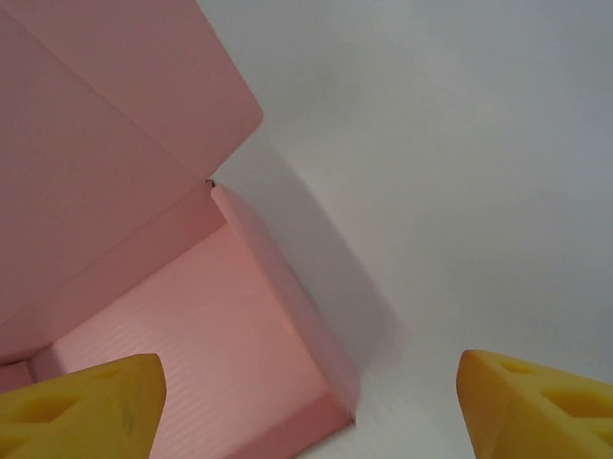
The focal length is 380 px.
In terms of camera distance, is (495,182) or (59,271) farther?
(495,182)

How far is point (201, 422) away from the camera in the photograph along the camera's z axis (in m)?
0.178

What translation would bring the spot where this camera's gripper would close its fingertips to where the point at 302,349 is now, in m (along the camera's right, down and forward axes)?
(-0.004, 0.021, 0.083)

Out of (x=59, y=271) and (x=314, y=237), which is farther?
(x=314, y=237)

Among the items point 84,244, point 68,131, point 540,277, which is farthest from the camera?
point 540,277

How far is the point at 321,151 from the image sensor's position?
7.49 inches

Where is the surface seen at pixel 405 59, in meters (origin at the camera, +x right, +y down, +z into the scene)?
(0.050, -0.087, 0.191)

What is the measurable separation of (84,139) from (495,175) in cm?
16.7

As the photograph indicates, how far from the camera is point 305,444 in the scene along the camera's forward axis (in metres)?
0.170

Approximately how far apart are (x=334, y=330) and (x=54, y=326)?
13.5 cm

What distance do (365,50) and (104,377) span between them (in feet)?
0.611

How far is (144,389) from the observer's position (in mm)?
84

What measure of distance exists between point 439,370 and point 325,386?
0.052m

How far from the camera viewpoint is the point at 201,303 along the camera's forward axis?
7.36 inches

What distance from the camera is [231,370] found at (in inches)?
7.08

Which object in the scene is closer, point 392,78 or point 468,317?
point 468,317

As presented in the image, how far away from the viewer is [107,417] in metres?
0.070

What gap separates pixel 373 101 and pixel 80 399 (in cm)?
17.2

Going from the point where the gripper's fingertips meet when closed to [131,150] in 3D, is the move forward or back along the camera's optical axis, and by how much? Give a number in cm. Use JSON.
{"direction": "forward", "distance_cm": 2.0}

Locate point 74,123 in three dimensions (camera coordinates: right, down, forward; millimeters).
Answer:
(-60, -27, 95)

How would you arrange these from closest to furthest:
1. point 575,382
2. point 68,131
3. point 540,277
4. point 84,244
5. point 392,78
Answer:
point 575,382 → point 68,131 → point 84,244 → point 540,277 → point 392,78

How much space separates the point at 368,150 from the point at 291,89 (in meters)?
0.053

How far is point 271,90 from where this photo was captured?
200 mm

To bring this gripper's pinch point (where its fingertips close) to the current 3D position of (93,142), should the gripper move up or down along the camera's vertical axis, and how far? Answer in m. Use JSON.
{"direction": "up", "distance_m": 0.060}

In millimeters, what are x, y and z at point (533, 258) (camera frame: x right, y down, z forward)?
(102, 13, 168)

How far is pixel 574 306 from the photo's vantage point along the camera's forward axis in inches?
6.39

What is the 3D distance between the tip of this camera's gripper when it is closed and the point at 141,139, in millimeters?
83
